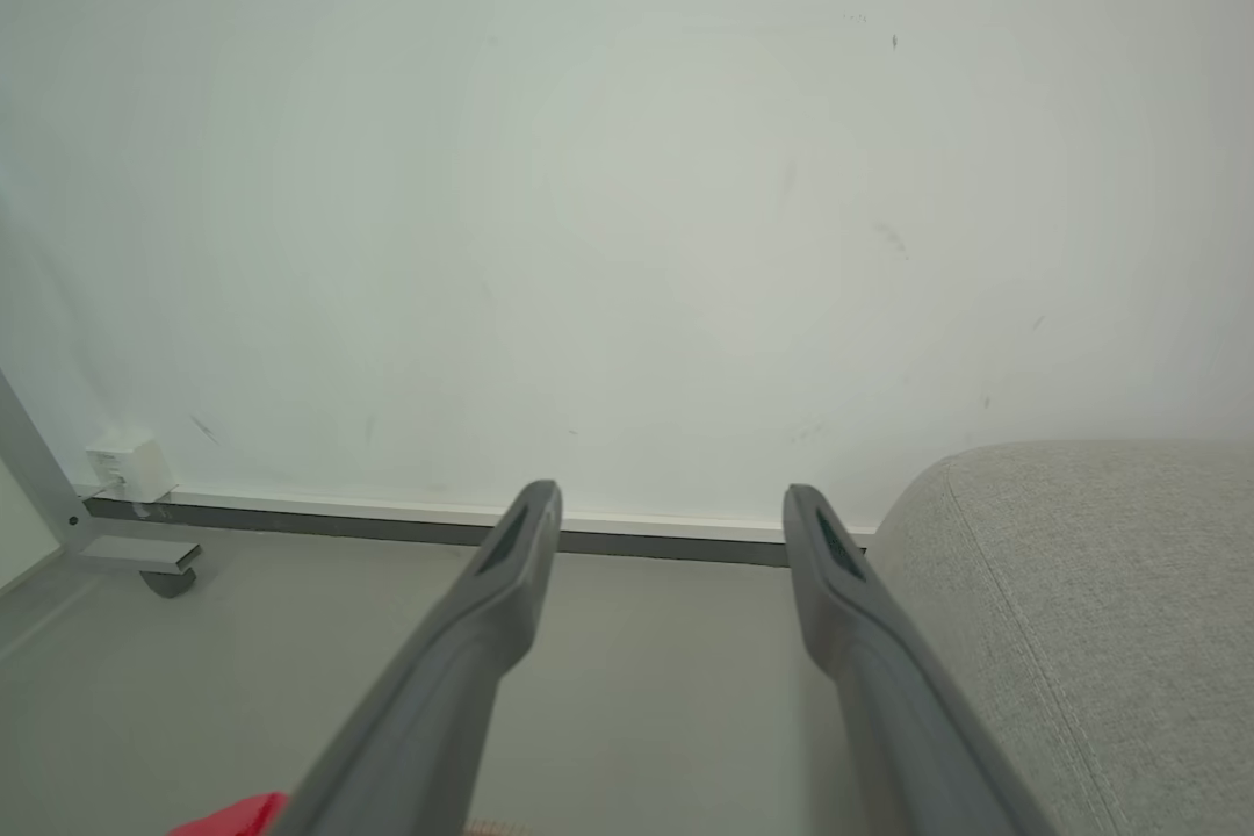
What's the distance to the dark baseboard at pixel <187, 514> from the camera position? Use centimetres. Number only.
85.9
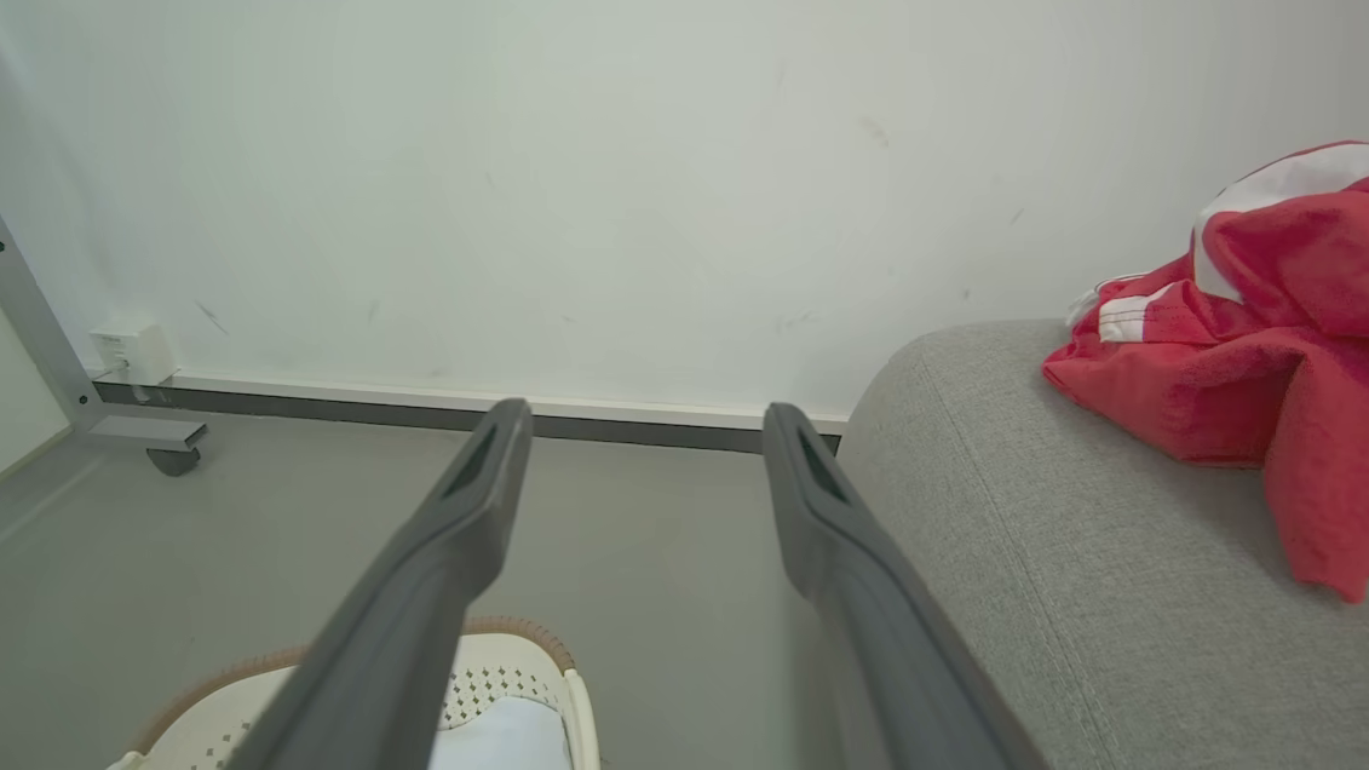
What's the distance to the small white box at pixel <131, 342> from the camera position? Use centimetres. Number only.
84.8
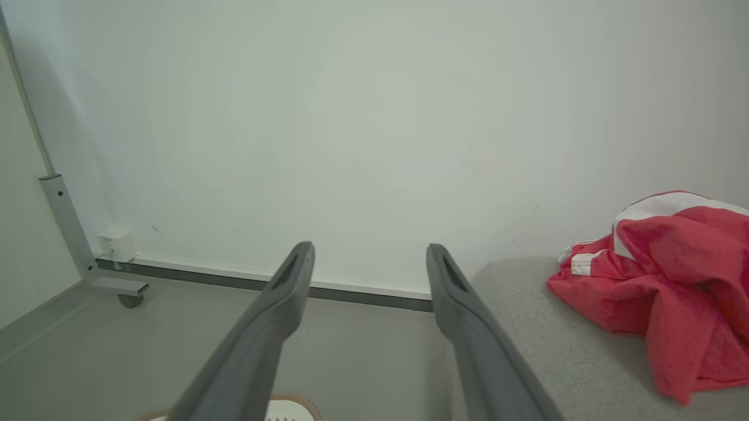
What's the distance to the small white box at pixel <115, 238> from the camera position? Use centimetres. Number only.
84.9
